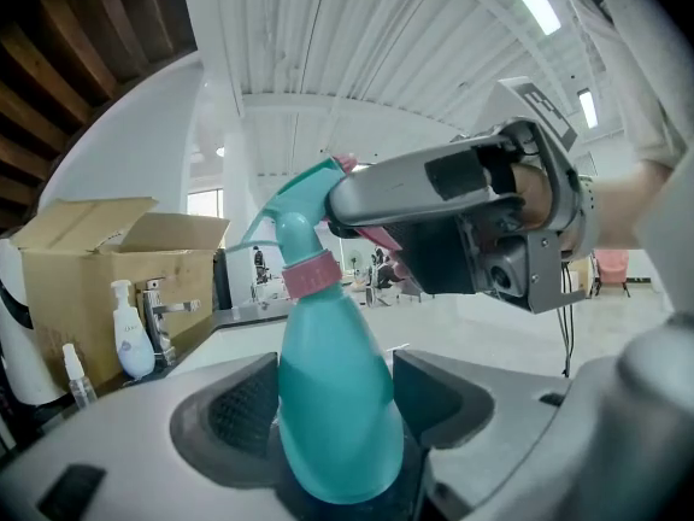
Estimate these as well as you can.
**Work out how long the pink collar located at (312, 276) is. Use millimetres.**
33

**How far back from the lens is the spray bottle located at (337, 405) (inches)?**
3.4

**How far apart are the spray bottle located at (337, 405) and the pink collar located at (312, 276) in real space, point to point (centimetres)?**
7.4

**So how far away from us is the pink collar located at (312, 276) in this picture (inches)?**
4.0

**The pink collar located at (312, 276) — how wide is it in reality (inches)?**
0.8

